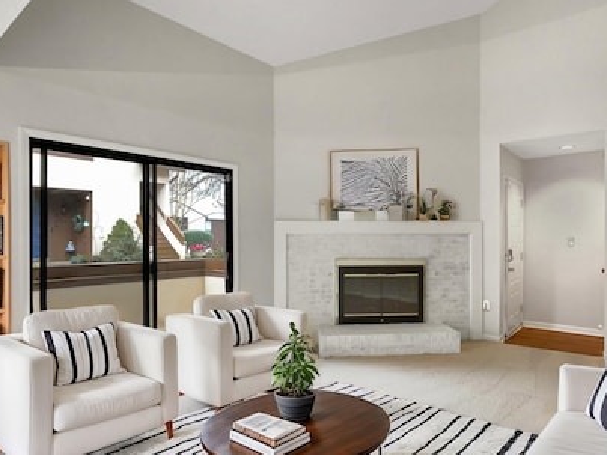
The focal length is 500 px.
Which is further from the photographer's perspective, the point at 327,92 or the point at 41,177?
the point at 327,92

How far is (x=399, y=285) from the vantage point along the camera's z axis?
562 cm

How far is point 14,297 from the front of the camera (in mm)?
3538

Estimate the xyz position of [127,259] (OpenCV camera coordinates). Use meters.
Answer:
(-1.51, 0.27, 4.39)

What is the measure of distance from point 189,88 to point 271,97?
4.08 ft

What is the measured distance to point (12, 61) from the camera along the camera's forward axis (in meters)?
3.59

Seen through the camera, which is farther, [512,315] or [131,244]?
[512,315]

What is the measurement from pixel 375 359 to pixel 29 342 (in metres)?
3.08

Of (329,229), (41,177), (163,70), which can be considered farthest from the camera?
(329,229)

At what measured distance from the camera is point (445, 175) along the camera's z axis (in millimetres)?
5614

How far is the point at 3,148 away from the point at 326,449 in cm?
293

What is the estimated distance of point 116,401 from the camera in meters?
2.79

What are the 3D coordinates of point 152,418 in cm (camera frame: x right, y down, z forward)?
(-87, 110, 296)

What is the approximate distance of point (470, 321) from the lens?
5.56 meters

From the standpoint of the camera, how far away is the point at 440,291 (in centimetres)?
559

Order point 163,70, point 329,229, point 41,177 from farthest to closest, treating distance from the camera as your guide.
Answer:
point 329,229, point 163,70, point 41,177

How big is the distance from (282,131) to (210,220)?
145cm

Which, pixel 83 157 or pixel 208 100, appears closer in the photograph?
pixel 83 157

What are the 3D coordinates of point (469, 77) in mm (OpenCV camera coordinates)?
(1888, -1706, 5525)

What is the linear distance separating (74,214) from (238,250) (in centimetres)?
181

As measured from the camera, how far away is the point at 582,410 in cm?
238

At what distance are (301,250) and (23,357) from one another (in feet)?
11.4

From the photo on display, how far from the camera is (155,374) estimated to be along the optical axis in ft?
10.00
